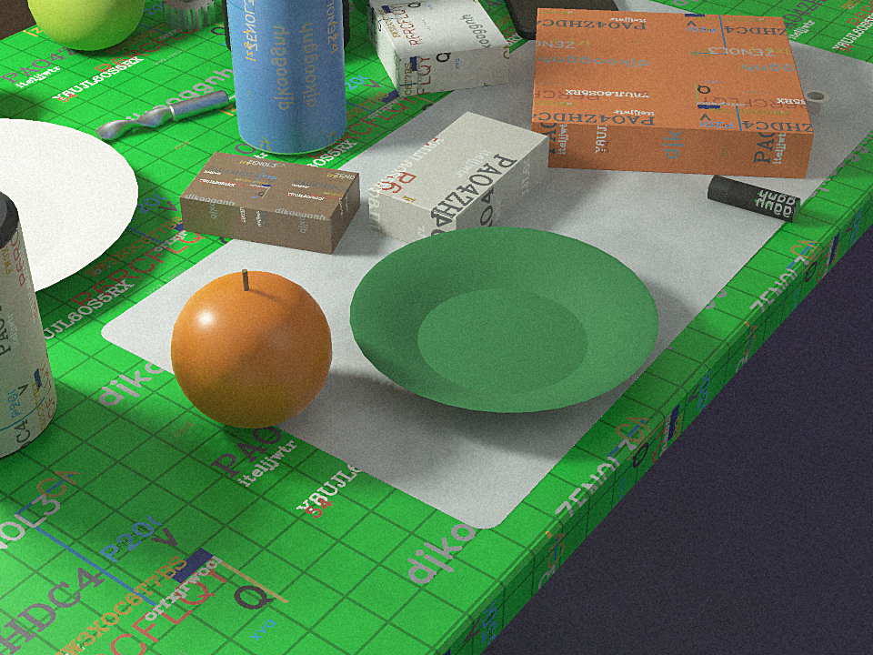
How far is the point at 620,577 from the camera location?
158.0cm

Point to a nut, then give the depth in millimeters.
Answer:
(817, 101), 879 millimeters

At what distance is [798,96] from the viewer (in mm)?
836

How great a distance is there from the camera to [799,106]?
82.6 centimetres

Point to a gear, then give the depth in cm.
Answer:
(189, 14), 96.6 cm

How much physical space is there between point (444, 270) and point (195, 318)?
6.28 inches

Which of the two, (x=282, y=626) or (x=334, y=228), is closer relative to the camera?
(x=282, y=626)

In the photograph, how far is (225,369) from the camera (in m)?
0.603

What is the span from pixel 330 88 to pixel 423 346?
0.207 metres

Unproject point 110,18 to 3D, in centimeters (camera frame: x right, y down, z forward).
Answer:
(-21.2, -20.1, 91.3)

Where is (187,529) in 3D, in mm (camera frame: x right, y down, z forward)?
(-105, 86, 595)

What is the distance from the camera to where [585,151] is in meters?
0.821

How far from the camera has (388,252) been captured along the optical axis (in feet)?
2.491

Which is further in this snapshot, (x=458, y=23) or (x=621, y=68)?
(x=458, y=23)

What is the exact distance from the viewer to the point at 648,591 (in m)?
1.563

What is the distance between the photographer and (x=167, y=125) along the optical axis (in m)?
0.868

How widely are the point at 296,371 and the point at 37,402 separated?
0.119 m

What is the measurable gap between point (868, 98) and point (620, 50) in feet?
0.540

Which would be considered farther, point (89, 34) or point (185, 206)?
point (89, 34)
